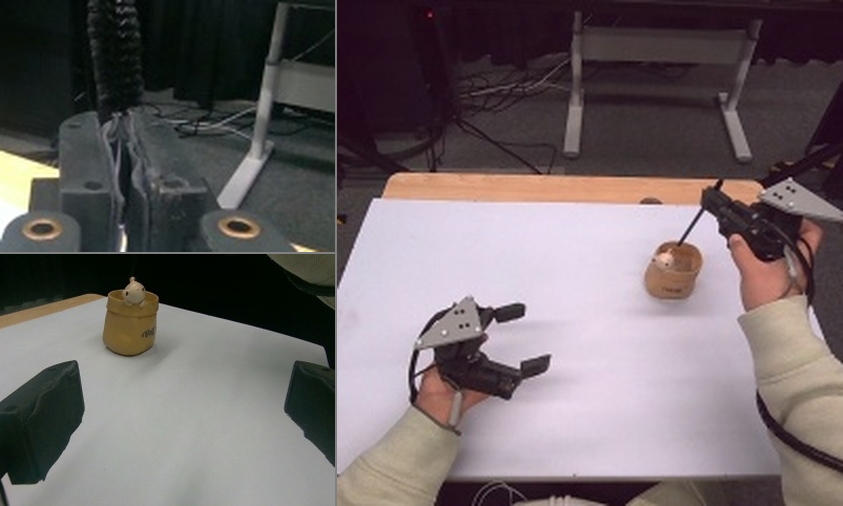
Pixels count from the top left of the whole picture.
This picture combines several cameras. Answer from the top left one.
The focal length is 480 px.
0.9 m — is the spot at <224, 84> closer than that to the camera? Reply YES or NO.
NO
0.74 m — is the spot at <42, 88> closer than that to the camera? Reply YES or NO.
NO
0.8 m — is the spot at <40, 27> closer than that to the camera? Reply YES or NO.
NO
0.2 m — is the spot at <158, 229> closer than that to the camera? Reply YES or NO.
YES
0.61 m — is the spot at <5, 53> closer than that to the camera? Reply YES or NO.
NO
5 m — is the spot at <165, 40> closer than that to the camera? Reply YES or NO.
YES
